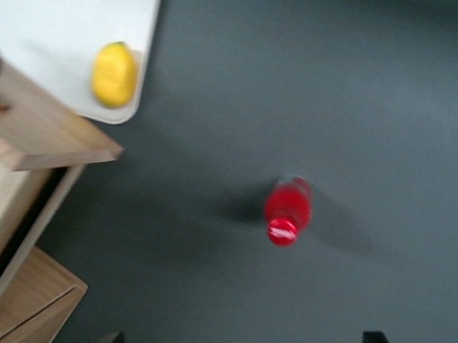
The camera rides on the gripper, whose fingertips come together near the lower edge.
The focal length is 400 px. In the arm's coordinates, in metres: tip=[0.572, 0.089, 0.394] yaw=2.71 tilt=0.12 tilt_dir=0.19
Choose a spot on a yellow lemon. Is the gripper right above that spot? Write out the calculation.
Yellow lemon: at (115, 67)
Spot straight below the gripper: (283, 196)
Gap right in the picture: about -0.212 m
Gap up in the picture: about 0.154 m
Picture right, in the arm's axes = (cos(yaw), sin(yaw)) = (cos(2.71), sin(2.71)) = (-0.908, 0.418)
Picture up, in the arm's axes = (-sin(yaw), cos(yaw)) = (-0.418, -0.908)
Move = gap right * picture right + gap up * picture up = -0.212 * (-0.908, 0.418) + 0.154 * (-0.418, -0.908) = (0.128, -0.228) m
Goal = tip + move = (0.572, 0.089) + (0.128, -0.228) = (0.700, -0.139) m
Length of the move = sqrt(0.128^2 + (-0.228)^2) = 0.261 m
Lined up (within 0.02 m)? 0.261 >= 0.02, so no
